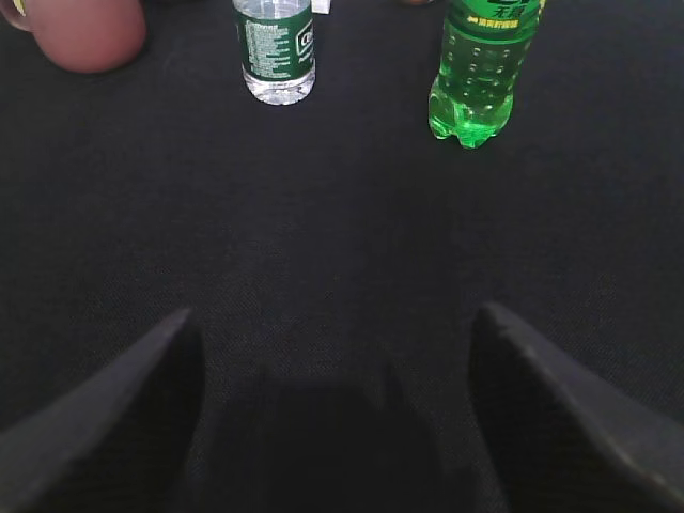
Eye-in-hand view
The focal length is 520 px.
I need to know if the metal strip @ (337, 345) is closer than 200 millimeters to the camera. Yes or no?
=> I can't see the metal strip here.
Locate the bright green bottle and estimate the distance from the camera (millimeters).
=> (483, 66), 288 millimeters
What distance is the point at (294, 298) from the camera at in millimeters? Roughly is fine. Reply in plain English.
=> 276 millimeters from the camera.
